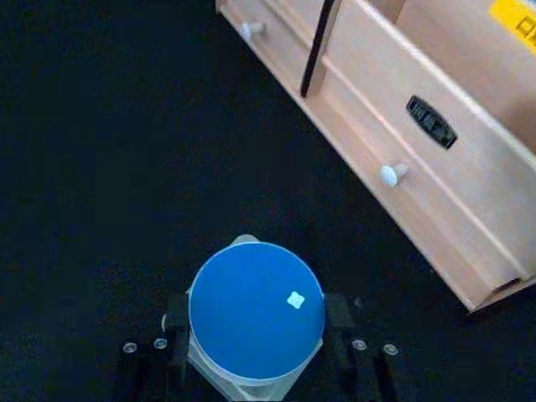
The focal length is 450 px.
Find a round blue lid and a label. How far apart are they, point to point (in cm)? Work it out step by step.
Round blue lid: at (255, 296), depth ≈ 15.5 cm
Label: at (521, 22), depth ≈ 21.1 cm
Gap in the image plane ≈ 17.3 cm
Depth gap = 21.1 - 15.5 = 5.6 cm
Straight-line distance = sqrt(gap in the image plane^2 + depth gap^2) = sqrt(17.3^2 + 5.6^2) = 18.2 cm
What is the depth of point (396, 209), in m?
0.26
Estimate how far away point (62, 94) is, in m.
0.29
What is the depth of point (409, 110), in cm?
22.1
